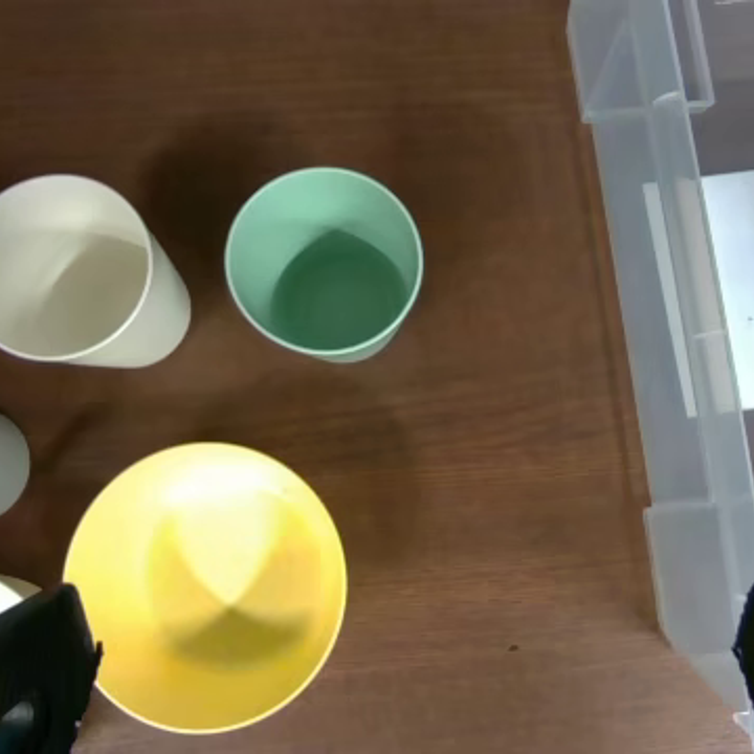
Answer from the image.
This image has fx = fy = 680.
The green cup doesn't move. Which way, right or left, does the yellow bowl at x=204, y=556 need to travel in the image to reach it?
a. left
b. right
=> b. right
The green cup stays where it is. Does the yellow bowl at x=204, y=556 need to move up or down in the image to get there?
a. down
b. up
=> b. up
